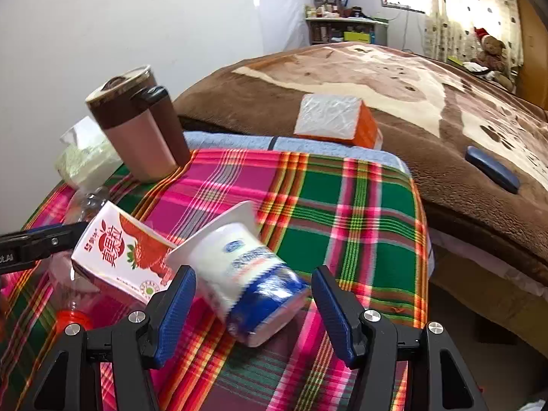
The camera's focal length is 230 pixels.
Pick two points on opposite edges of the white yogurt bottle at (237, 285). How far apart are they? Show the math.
Actual size ≈ 4.5 cm
Edge pixels: (213, 310), (273, 252)
Size in pixels = √((273 - 213)² + (310 - 252)²) = 83 px
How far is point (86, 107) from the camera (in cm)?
85.8
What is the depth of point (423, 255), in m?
0.15
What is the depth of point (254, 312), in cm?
10.5
